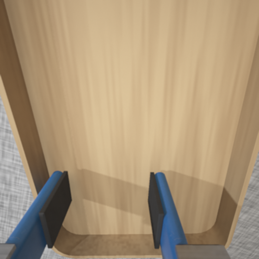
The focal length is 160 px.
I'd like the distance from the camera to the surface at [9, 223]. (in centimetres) About 12 centimetres.
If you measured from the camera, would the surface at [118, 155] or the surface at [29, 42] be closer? The surface at [29, 42].
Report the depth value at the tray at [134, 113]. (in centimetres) About 9 centimetres.
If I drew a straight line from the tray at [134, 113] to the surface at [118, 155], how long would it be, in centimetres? About 3 centimetres.
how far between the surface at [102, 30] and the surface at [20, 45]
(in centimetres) About 4 centimetres.
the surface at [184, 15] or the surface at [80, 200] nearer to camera The surface at [184, 15].
